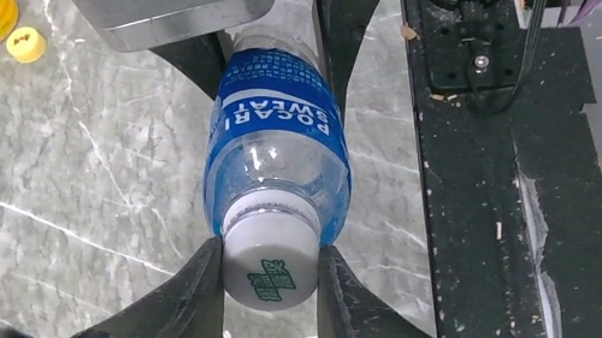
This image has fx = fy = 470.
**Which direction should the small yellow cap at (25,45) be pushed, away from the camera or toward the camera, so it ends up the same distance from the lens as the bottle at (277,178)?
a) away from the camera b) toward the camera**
b

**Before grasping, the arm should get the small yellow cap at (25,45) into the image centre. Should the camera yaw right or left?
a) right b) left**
b

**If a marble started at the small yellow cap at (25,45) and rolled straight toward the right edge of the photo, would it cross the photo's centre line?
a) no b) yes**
b

